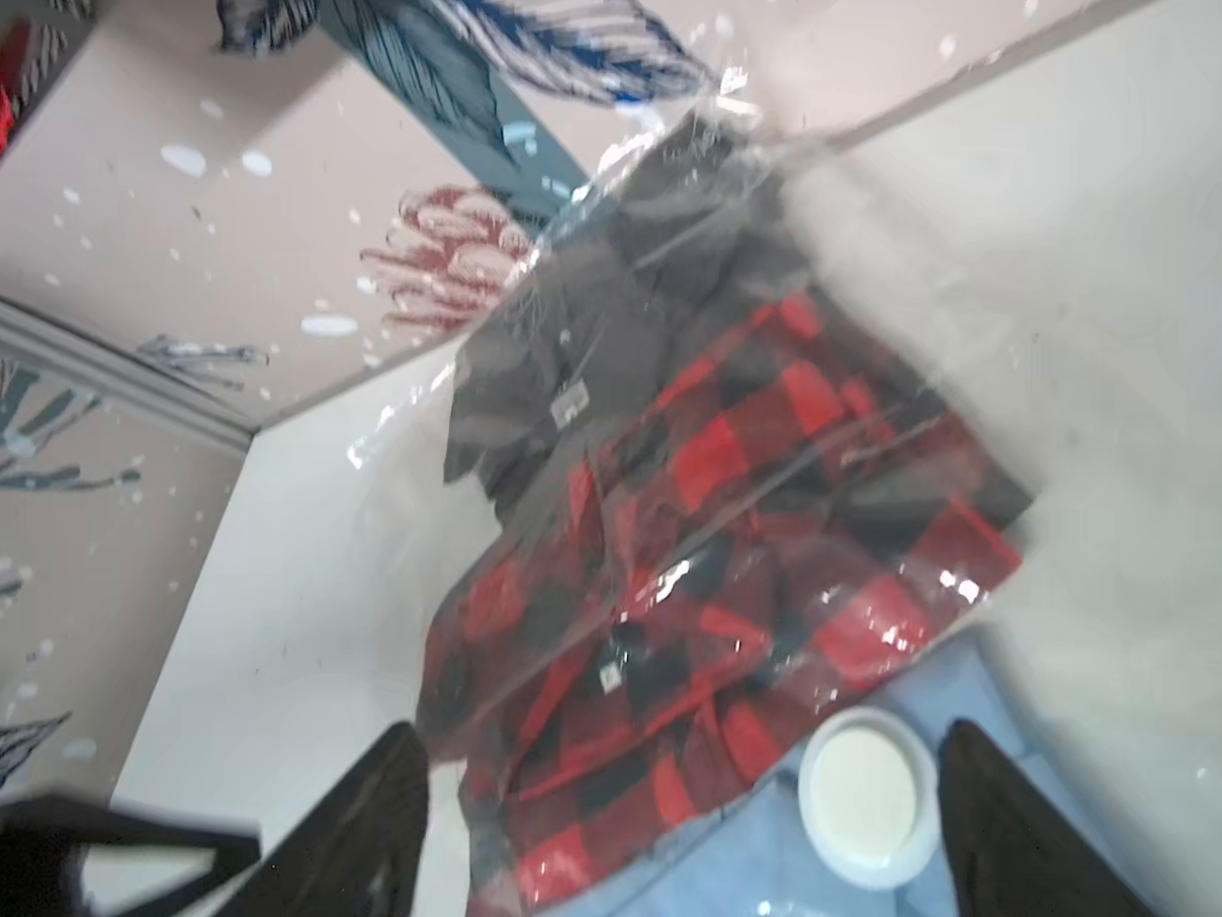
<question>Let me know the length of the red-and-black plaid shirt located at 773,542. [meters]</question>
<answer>0.32 m</answer>
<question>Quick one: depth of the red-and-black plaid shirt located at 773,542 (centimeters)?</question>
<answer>32 cm</answer>
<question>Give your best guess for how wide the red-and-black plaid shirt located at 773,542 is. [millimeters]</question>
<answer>170 mm</answer>
